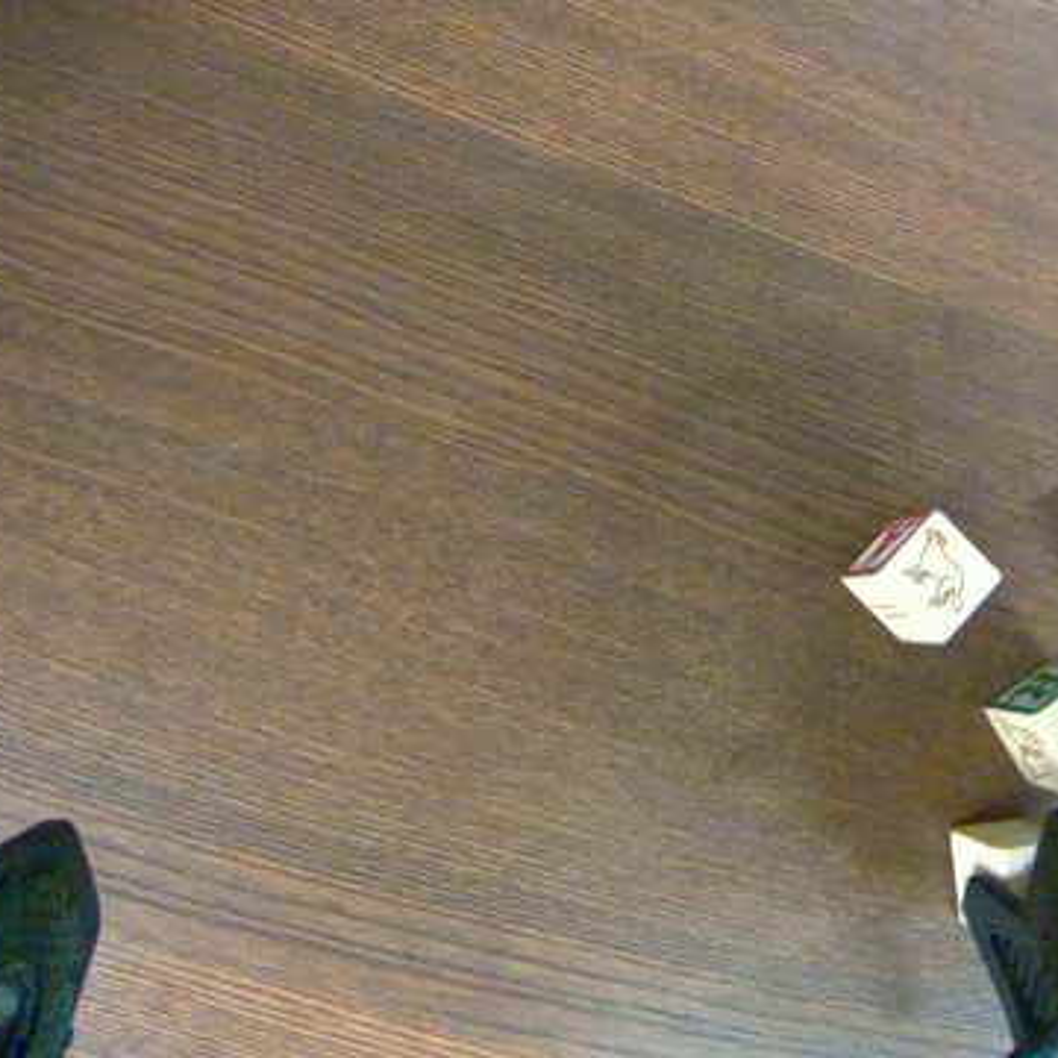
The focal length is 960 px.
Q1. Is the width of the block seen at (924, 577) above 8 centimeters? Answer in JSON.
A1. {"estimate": false}

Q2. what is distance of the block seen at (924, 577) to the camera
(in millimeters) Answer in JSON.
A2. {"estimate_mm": 293}

